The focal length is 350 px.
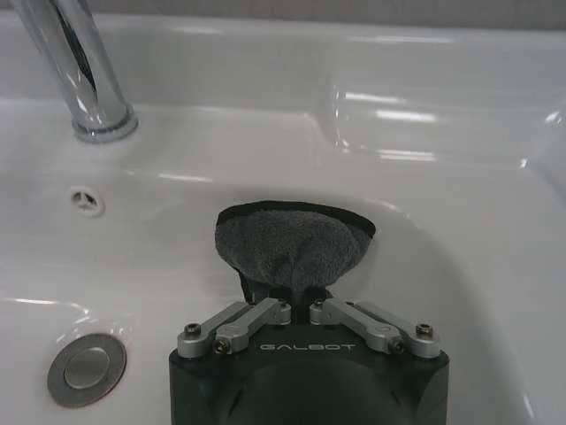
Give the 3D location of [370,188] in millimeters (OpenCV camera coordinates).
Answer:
(68, -20, 254)

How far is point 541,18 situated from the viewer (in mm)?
259

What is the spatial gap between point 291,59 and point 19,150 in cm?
23.0

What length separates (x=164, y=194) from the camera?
0.261 meters

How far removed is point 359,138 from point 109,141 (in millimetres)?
202

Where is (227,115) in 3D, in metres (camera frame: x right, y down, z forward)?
(-0.044, -0.088, 0.305)

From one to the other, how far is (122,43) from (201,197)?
0.143 metres

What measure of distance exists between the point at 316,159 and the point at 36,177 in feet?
0.705

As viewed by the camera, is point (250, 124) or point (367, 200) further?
point (250, 124)

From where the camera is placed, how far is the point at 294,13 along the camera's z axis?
0.873ft

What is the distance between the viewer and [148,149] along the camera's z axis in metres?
0.274

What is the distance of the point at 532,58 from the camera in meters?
0.263

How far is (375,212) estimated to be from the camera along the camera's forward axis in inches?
9.50

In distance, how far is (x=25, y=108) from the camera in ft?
0.981

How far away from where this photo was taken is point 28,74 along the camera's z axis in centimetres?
29.0

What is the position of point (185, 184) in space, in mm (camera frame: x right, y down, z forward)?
(-69, -23, 259)

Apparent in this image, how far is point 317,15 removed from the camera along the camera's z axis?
0.266m

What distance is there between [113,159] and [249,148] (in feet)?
0.347

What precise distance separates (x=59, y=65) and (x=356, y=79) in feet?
0.710
